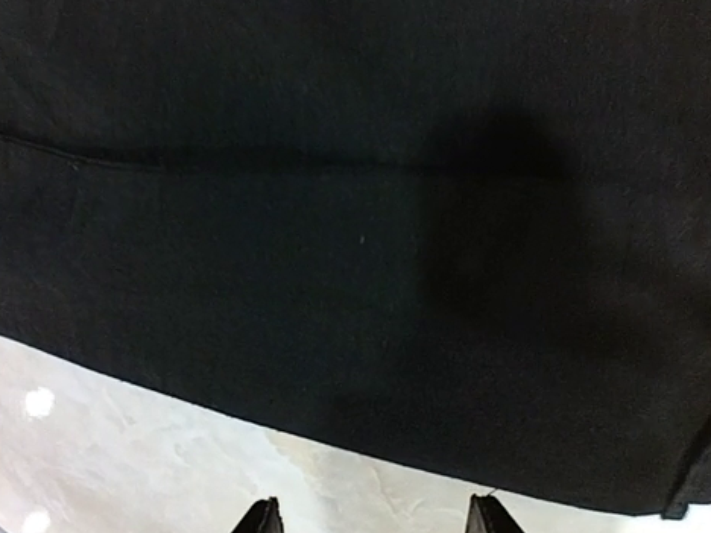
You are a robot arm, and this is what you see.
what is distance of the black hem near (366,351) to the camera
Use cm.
about 14.7 centimetres
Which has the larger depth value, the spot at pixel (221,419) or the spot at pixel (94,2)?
the spot at pixel (221,419)
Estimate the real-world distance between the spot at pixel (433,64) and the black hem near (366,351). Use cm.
about 8.1 centimetres
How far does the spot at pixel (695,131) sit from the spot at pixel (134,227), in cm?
about 16.5 centimetres
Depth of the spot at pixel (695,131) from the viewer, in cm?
about 11.3 centimetres
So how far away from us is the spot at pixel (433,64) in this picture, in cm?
about 12.2 centimetres
